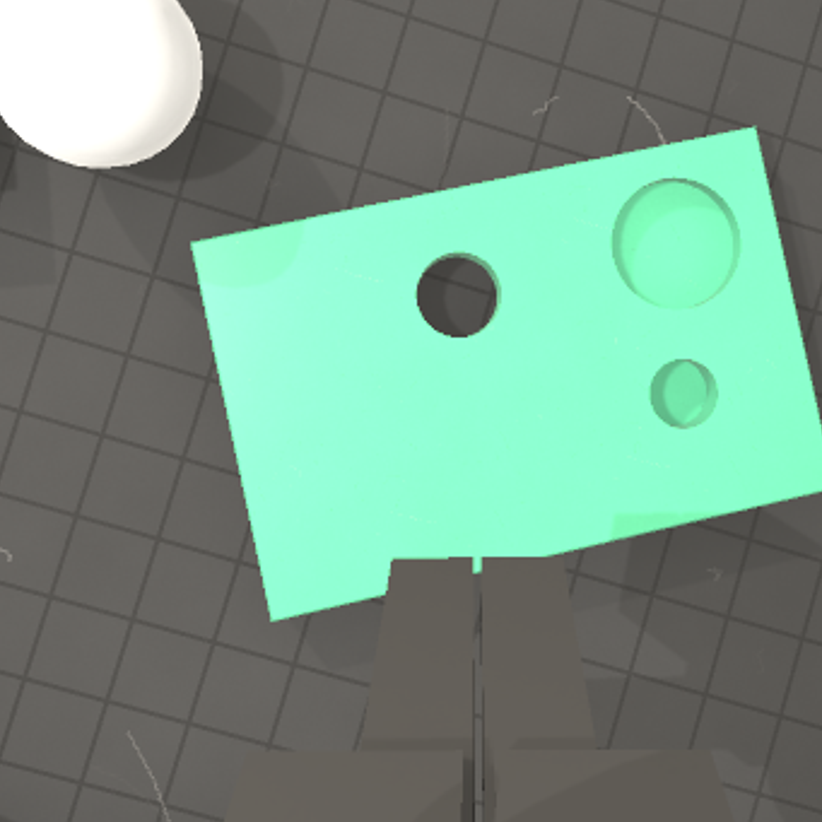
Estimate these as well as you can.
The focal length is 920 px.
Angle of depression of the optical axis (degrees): 86°
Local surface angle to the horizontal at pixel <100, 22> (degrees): 22°
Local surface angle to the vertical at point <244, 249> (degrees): 90°
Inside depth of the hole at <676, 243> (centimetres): 0.5 cm
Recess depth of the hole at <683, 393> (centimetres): 0.8 cm
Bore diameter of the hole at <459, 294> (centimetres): 1.9 cm
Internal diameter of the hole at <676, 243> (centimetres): 3.0 cm
